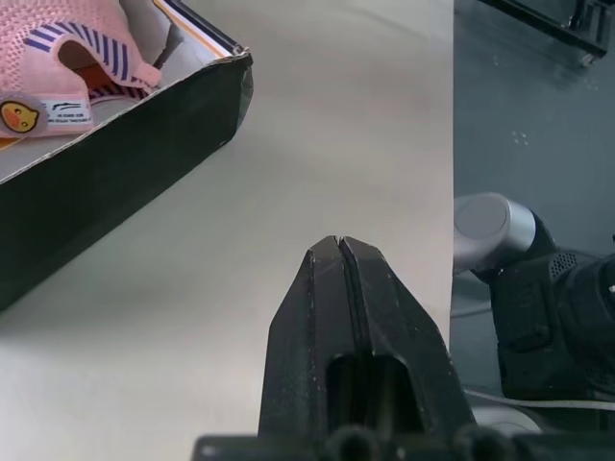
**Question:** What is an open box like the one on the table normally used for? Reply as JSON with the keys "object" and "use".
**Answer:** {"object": "open box", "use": "holding and storing items"}

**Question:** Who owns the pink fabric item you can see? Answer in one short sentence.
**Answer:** I can't tell from the photo who owns the pink fabric item.

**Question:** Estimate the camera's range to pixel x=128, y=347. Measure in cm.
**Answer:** 16.9

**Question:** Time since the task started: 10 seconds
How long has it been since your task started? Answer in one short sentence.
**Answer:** It has been 10 seconds since the task started.

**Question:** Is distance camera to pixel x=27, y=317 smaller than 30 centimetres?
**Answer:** Yes.

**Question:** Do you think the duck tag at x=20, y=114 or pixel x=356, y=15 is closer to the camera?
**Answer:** duck tag at x=20, y=114

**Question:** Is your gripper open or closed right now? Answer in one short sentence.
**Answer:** My gripper is closed, with its fingertips together.

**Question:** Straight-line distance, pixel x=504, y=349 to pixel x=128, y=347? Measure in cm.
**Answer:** 33.6

